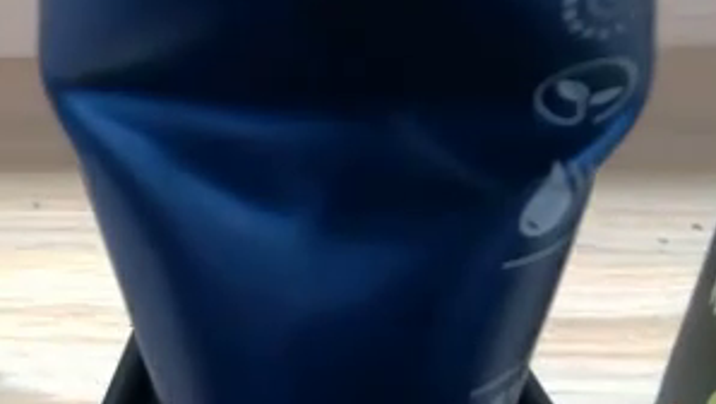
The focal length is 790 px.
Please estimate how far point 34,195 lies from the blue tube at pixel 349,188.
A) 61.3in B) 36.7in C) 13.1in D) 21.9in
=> C) 13.1in
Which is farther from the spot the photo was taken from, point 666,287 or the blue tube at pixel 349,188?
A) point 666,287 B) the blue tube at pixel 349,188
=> A) point 666,287
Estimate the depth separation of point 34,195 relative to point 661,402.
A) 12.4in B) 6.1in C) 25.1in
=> B) 6.1in
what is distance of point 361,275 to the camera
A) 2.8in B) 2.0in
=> B) 2.0in
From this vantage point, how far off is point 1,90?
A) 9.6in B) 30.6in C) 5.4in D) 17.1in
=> D) 17.1in
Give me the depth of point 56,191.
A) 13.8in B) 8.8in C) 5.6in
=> A) 13.8in
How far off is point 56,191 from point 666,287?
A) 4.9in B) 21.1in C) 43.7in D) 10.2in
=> D) 10.2in
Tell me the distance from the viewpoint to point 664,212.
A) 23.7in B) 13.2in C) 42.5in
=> B) 13.2in
